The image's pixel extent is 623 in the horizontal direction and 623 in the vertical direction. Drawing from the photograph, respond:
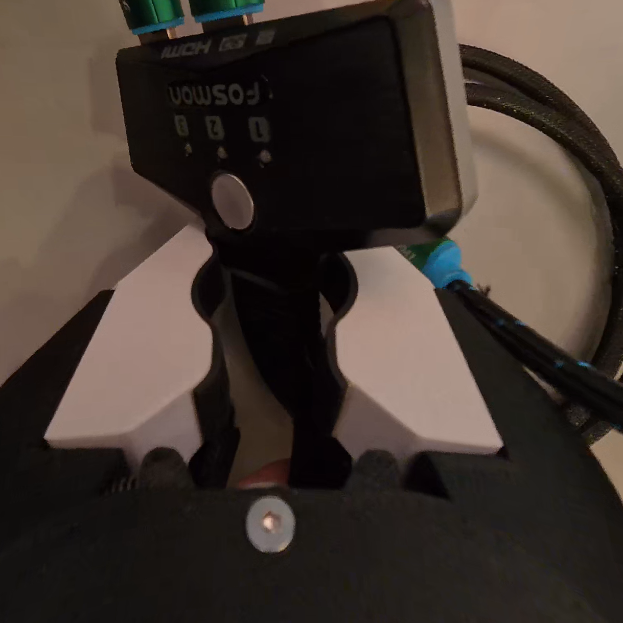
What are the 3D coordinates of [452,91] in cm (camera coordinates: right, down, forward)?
(2.1, -3.3, 5.9)

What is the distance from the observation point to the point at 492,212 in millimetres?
158

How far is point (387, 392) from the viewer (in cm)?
7.5

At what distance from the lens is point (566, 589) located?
54mm

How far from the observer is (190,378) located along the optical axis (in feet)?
0.239

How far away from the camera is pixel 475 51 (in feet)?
0.467

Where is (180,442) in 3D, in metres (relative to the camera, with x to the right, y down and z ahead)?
(-0.023, 0.021, 0.073)

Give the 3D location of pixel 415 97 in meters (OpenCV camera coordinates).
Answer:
(0.015, -0.032, 0.058)

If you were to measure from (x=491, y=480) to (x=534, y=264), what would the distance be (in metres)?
0.118

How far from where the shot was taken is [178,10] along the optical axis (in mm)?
81

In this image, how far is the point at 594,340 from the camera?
165 millimetres

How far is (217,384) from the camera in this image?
76 millimetres

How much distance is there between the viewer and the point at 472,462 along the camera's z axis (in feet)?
0.223
